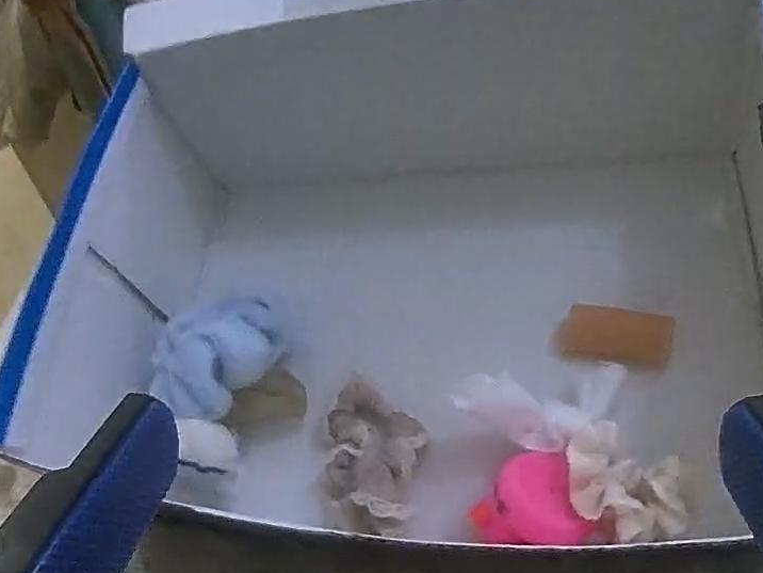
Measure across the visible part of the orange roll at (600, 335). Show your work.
Actual size ≈ 5.7 cm
Opposite edges: (556, 329), (672, 345)
Apparent size = √((672 - 556)² + (345 - 329)²) = 117 px
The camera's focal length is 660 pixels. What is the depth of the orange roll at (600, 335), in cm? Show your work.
Depth = focal length × actual size / apparent size = 660 × 5.7 / 117 = 32.2 cm
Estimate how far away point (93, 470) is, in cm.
8.0
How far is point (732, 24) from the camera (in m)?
0.284
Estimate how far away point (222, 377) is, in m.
0.290
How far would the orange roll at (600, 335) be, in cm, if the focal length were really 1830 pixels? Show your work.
Depth = focal length × actual size / apparent size = 1830 × 5.7 / 117 = 89.2 cm
